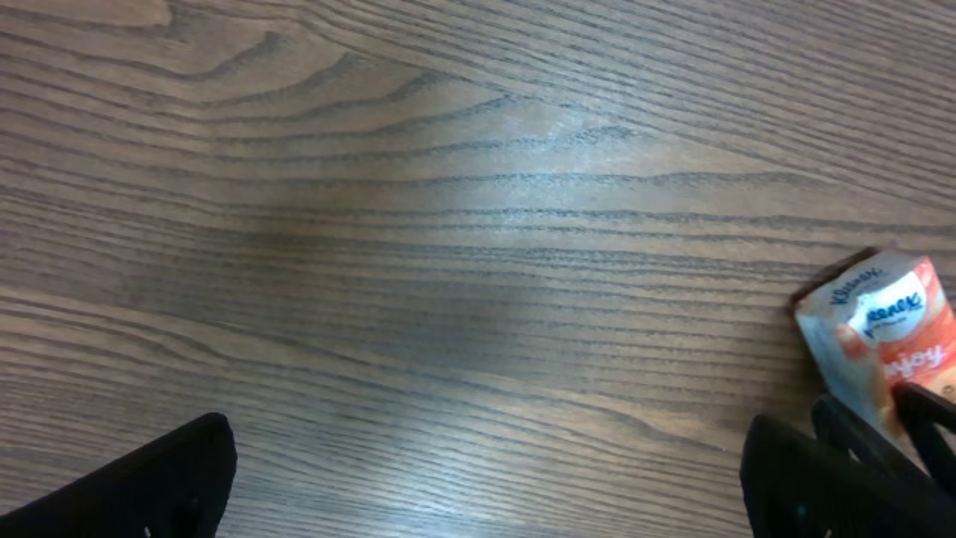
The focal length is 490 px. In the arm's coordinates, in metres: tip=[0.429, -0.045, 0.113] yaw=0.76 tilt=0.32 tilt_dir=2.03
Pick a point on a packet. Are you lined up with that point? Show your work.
Packet: pixel (874, 319)
Going straight down, the gripper lands at: (453, 305)
Gap right in the picture ≈ 0.184 m
Gap up in the picture ≈ -0.004 m
Picture right, in the arm's axes = (cos(yaw), sin(yaw)) = (cos(0.76), sin(0.76)) = (0.725, 0.689)
Picture up, in the arm's axes = (-sin(yaw), cos(yaw)) = (-0.689, 0.725)
Move = gap right * picture right + gap up * picture up = 0.184 * (0.725, 0.689) + (-0.004) * (-0.689, 0.725) = (0.136, 0.124) m
Goal = tip + move = (0.429, -0.045) + (0.136, 0.124) = (0.565, 0.079) m
Distance to move = sqrt(0.136^2 + 0.124^2) = 0.184 m
Lined up (within 0.02 m)? 0.184 >= 0.02, so no
